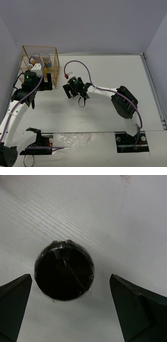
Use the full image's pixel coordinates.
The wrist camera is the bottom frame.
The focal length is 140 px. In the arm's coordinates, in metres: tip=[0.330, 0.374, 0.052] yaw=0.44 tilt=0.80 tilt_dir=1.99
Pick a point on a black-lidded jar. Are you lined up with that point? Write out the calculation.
Black-lidded jar: pixel (64, 270)
Spot straight below the gripper: (69, 277)
Error right in the picture ≈ -0.004 m
Error up in the picture ≈ 0.016 m
Picture right, in the arm's axes = (cos(yaw), sin(yaw)) = (cos(0.44), sin(0.44)) = (0.905, 0.426)
Picture up, in the arm's axes = (-sin(yaw), cos(yaw)) = (-0.426, 0.905)
Move = error right × picture right + error up × picture up = -0.004 × (0.905, 0.426) + 0.016 × (-0.426, 0.905) = (-0.010, 0.013) m
Target = tip + move = (0.330, 0.374) + (-0.010, 0.013) = (0.320, 0.387) m
Length of the move = √((-0.010)² + 0.013²) = 0.016 m
Lined up (within 0.02 m)? 0.016 < 0.02, so yes
